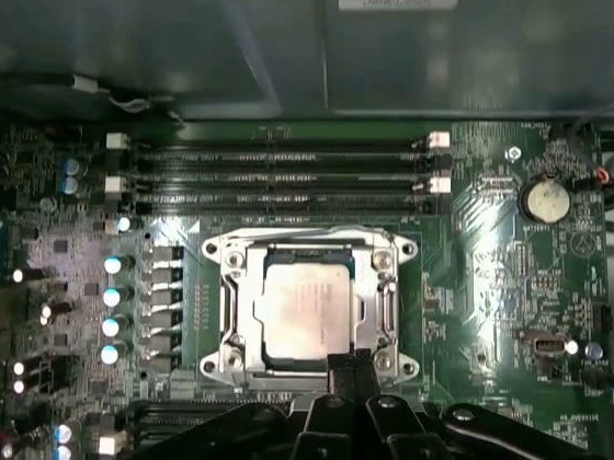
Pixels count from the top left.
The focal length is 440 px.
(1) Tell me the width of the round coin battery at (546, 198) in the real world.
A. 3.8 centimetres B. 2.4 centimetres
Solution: B
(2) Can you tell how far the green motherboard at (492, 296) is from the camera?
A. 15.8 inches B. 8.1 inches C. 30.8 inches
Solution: B
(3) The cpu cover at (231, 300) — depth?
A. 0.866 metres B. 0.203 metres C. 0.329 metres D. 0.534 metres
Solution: B
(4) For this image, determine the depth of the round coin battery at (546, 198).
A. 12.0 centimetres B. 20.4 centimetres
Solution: B
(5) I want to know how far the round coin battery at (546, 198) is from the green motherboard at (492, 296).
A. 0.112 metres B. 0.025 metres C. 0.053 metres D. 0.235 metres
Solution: C
